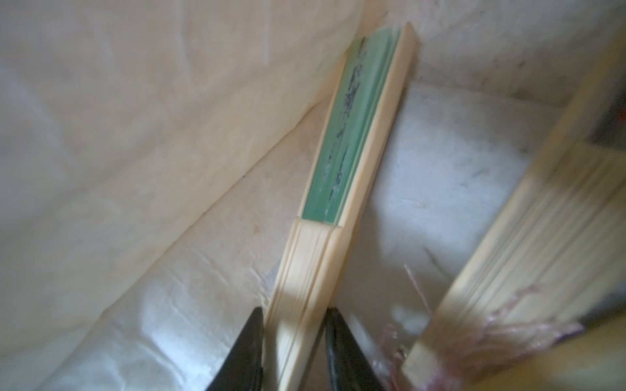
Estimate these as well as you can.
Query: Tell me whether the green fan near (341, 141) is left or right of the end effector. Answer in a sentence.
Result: Relative to the end effector, the green fan near (341, 141) falls on the right.
